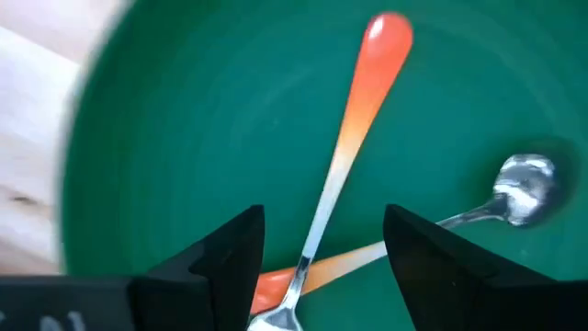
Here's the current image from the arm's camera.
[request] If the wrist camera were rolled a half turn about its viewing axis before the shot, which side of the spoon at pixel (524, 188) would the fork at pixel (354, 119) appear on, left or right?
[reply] right
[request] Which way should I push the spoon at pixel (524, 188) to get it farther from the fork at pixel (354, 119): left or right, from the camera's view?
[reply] right
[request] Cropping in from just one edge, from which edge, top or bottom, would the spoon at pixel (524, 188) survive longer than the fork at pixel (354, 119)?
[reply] top
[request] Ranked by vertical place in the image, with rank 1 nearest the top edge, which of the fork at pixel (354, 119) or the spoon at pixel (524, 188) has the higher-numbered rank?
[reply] the spoon
